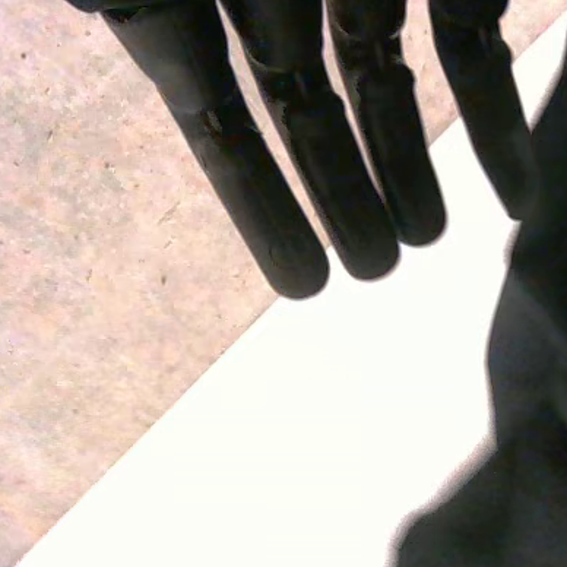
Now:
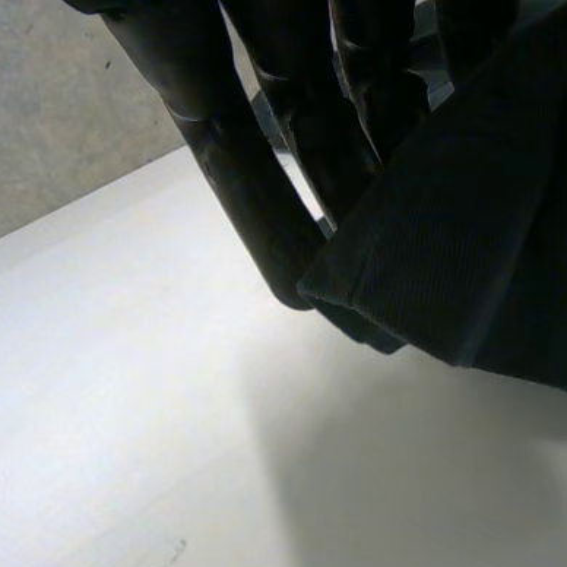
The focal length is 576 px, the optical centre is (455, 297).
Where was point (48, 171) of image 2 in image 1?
[137, 394]
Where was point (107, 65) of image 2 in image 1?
[163, 280]
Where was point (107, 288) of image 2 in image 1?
[218, 525]
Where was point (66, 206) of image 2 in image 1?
[161, 420]
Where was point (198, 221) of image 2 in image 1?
[284, 424]
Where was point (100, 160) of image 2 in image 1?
[179, 367]
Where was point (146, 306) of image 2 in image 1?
[260, 546]
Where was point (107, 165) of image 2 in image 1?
[186, 370]
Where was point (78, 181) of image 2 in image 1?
[165, 394]
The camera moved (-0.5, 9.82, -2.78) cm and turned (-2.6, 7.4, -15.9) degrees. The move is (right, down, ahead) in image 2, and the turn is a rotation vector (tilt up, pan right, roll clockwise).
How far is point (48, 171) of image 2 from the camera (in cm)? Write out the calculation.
Same point in image 1: (137, 394)
Lens distortion: small
With the camera's turn undone = (137, 394) rotated by (2.6, -7.4, 15.9) degrees = (21, 266)
Parallax in y = 266 − 171 = 95 px
Pixels from centre = 266 − 297 = -31 px
Depth = (focal length × move down − pixels from centre × move ahead) / parallax = (576 × 9.82 − (-31) × (-2.78)) / 95 = (5656.32 − 86.18) / 95 = 5570.14 / 95 = 58.6 cm
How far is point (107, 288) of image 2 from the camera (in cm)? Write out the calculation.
Same point in image 1: (218, 525)
Lens distortion: small
With the camera's turn undone = (218, 525) rotated by (2.6, -7.4, 15.9) degrees = (76, 423)
Parallax in y = 423 − 288 = 135 px
Pixels from centre = 423 − 297 = 126 px
Depth = (focal length × move down − pixels from centre × move ahead) / parallax = (576 × 9.82 − 126 × (-2.78)) / 135 = (5656.32 − (-350.28)) / 135 = 6006.6 / 135 = 44.5 cm
